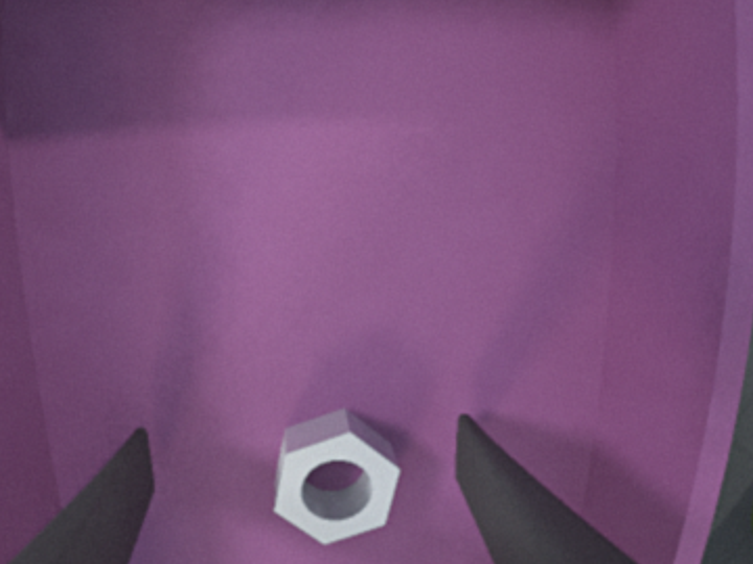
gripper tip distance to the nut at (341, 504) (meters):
0.016
